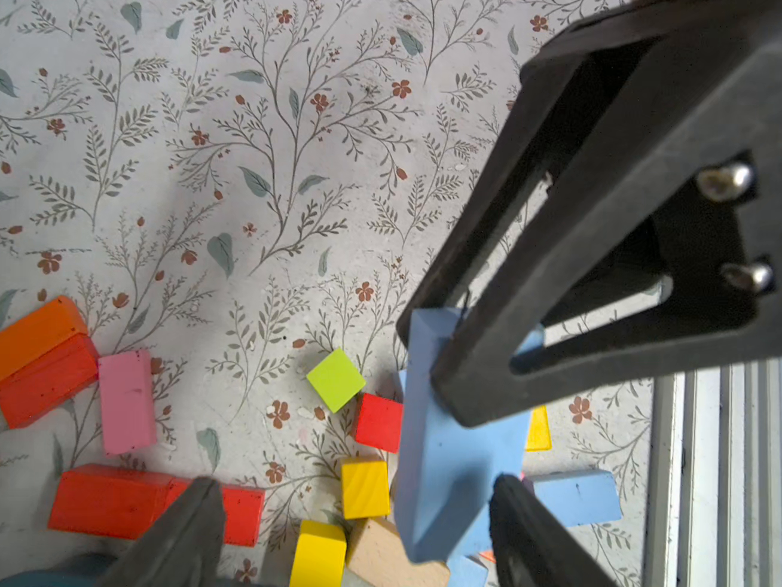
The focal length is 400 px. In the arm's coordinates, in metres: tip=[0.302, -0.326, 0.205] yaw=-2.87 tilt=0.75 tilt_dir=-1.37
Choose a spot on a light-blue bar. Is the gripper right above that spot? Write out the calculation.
Light-blue bar: pixel (446, 461)
Where the gripper would land: (345, 427)
Offset right in the picture ≈ 0.019 m
Offset up in the picture ≈ 0.007 m (measured in the arm's xy plane; from this camera angle, the point appears below the landing spot)
Picture right, in the arm's axes = (cos(yaw), sin(yaw)) = (cos(-2.87), sin(-2.87)) = (-0.963, -0.268)
Picture up, in the arm's axes = (-sin(yaw), cos(yaw)) = (0.268, -0.963)
Move = offset right × picture right + offset up × picture up = 0.019 × (-0.963, -0.268) + 0.007 × (0.268, -0.963) = (-0.016, -0.012) m
New position = tip + move = (0.302, -0.326) + (-0.016, -0.012) = (0.286, -0.338) m
Length of the move = √((-0.016)² + (-0.012)²) = 0.02000 m
Lined up (within 0.02 m)? 0.02000 ≥ 0.02, so no
